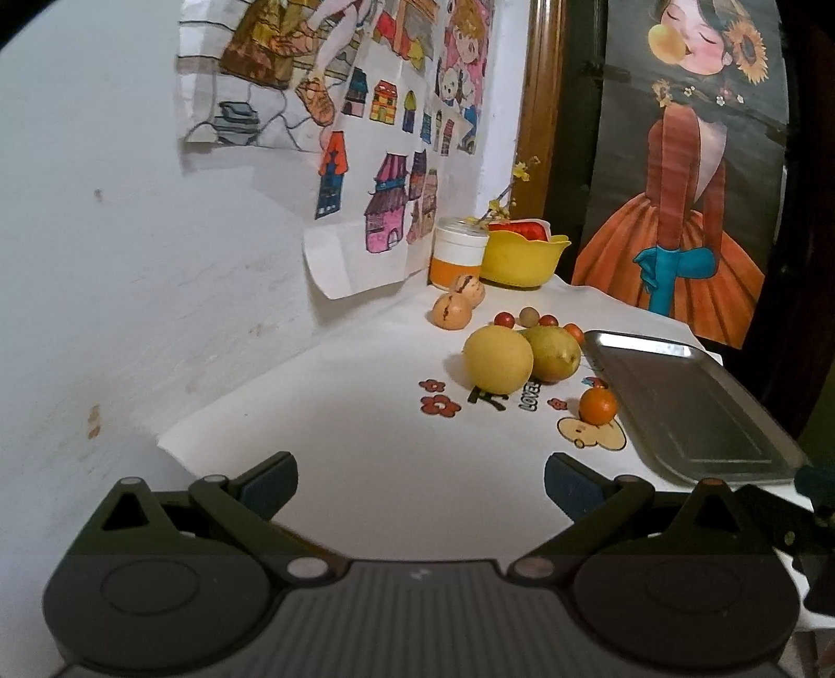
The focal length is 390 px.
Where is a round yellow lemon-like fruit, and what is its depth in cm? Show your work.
Location: (497, 354)
Opposite edges: (463, 348), (531, 371)
Size in pixels = √((531 - 463)² + (371 - 348)²) = 72 px
Physical size ≈ 5.8 cm
Depth = focal length · physical size / size in pixels = 390 · 5.8 / 72 = 31.4 cm
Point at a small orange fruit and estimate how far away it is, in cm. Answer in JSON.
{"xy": [598, 406], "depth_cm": 28.7}
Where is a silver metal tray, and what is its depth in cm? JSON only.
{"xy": [685, 413], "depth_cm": 32.3}
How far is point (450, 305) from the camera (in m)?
0.43
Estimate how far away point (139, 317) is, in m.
0.18
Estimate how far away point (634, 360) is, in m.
0.43
